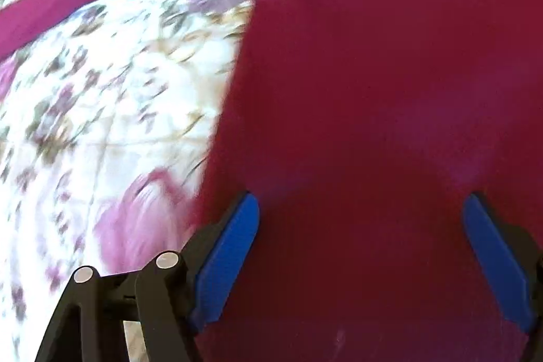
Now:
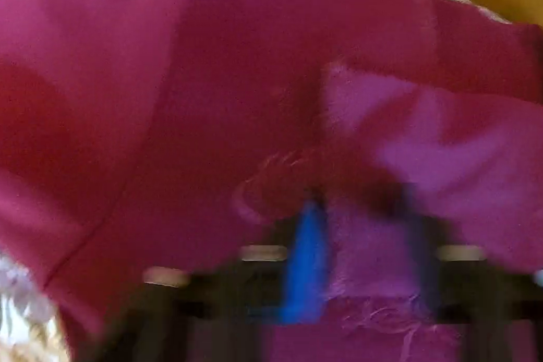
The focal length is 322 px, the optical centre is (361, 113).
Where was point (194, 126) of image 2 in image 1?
out of view
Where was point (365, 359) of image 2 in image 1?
out of view
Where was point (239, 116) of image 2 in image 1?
out of view
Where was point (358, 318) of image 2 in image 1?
out of view
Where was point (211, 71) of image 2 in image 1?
out of view
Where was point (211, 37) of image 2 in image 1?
out of view
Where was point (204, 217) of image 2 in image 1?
out of view
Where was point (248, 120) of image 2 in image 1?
out of view
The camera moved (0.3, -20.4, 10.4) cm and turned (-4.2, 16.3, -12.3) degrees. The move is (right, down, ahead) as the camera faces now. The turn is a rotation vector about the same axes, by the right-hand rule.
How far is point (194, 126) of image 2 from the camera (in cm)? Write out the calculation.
In image 1: out of view, so can't triangulate
Depth ≈ 10.3 cm
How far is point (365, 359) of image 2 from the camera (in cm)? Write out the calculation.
In image 1: out of view, so can't triangulate
Depth ≈ 9.5 cm
